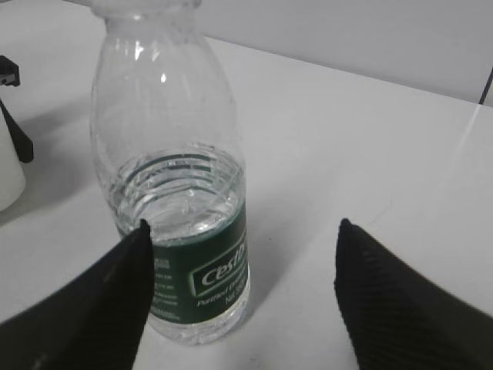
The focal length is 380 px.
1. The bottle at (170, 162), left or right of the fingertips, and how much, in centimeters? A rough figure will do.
Left by 3 cm.
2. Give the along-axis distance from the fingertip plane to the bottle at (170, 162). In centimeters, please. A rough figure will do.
Roughly 4 cm.
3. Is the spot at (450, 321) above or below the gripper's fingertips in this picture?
Below.
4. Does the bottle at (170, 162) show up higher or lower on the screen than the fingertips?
Higher.
